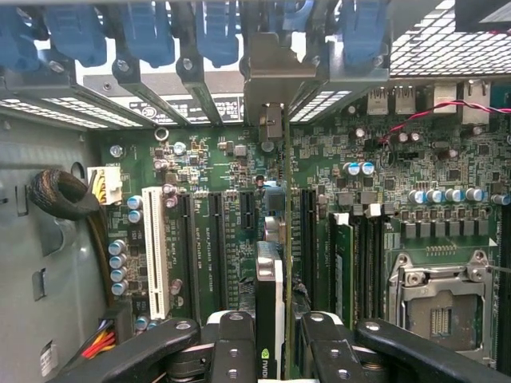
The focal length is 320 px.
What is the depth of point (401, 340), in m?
0.090
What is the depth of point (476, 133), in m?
0.202
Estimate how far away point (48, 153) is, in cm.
16.3
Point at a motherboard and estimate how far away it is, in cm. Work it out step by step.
Pixel: (396, 223)
Edge pixels: (109, 219), (500, 241)
Apparent span = sqrt((500 - 109)^2 + (241 - 219)^2) = 392 px
Real span ≈ 27.4 cm
Depth = focal length * real span / apparent span = 320 * 27.4 / 392 = 22.4 cm
